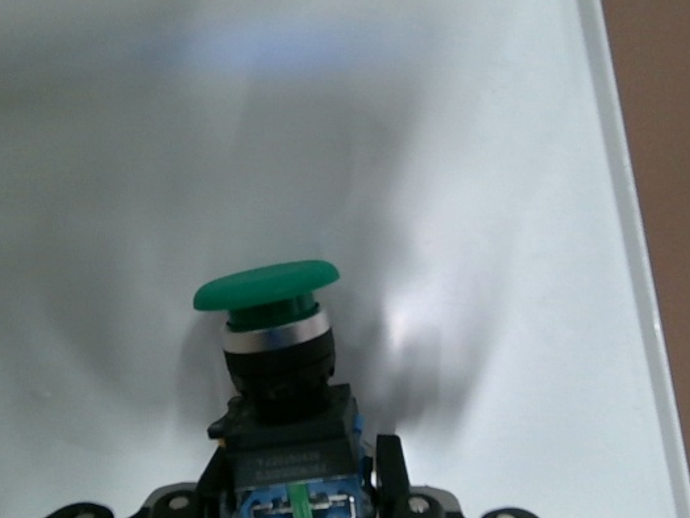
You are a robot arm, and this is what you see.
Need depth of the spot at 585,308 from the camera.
17.9 centimetres from the camera.
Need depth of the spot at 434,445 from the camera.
18.3 centimetres from the camera.
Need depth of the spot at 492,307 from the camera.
17.7 centimetres from the camera.
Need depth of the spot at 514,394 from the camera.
18.1 centimetres from the camera.
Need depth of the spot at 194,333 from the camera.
17.4 centimetres from the camera.
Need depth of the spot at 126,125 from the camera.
16.7 centimetres from the camera.
